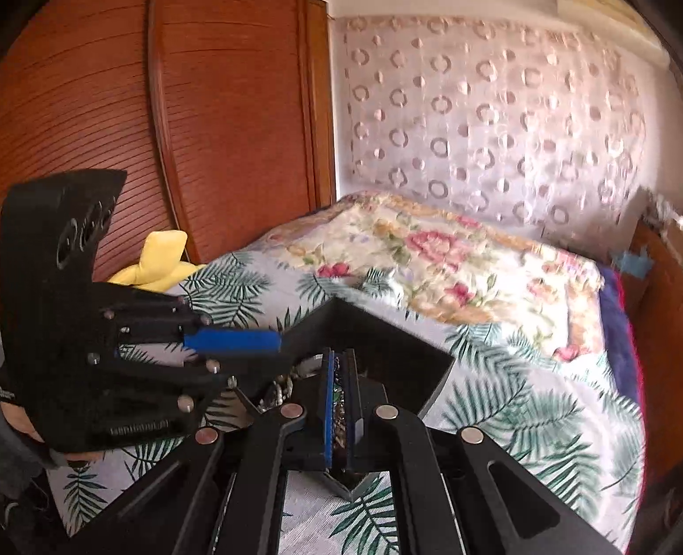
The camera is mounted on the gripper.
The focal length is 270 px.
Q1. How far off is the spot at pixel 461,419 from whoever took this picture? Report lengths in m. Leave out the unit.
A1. 0.196

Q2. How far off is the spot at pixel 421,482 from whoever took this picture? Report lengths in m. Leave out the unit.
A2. 0.048

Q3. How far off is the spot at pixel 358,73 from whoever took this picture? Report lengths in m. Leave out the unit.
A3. 1.673

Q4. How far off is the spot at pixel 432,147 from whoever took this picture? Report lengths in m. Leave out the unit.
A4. 1.721

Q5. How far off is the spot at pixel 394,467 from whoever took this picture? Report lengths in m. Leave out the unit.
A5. 0.061

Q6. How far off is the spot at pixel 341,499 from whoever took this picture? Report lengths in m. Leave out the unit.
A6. 0.149

